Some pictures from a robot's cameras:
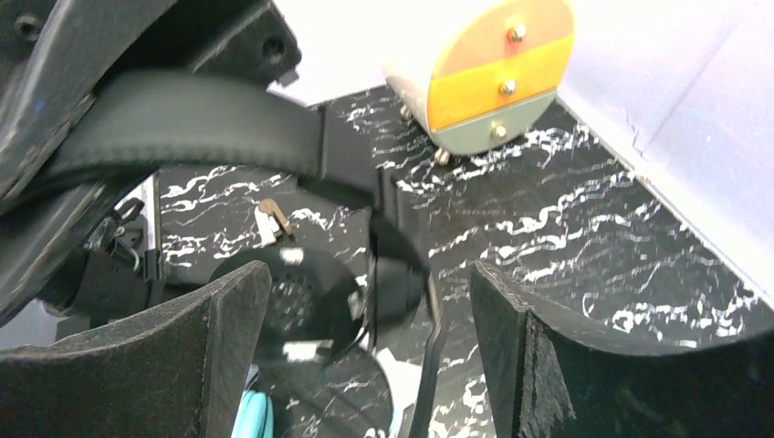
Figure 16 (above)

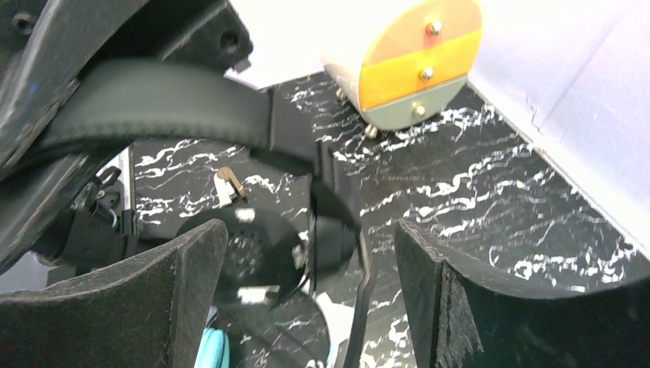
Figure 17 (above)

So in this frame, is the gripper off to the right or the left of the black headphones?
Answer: right
